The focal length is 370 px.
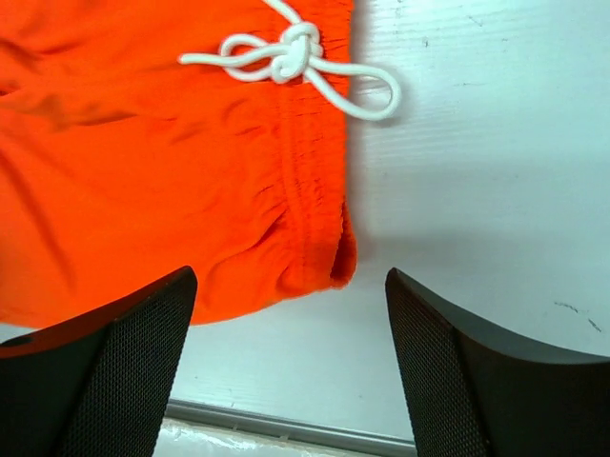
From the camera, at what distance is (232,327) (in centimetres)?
33.7

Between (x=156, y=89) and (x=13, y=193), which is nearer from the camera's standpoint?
(x=156, y=89)

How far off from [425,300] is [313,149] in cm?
15.1

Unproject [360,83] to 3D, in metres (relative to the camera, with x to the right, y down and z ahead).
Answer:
(0.034, -0.092, 0.228)

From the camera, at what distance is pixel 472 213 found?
0.238m

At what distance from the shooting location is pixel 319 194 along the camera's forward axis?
24.2 cm

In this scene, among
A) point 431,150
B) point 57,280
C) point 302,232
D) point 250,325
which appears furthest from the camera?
point 57,280

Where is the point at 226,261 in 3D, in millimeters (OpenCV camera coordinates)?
(-61, 21, 287)

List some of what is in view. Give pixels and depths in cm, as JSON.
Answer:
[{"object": "drawstring", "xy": [295, 57], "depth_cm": 21.8}]

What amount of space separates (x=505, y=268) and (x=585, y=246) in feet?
0.152

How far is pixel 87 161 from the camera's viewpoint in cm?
30.8

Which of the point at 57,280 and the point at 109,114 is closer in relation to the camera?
the point at 109,114

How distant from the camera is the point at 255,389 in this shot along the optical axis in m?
0.360

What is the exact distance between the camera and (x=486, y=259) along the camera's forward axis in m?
0.247

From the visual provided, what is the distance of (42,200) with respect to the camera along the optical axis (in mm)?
338

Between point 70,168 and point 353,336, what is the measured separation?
0.278 m

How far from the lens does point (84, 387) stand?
0.245 feet

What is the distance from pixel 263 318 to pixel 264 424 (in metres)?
0.134
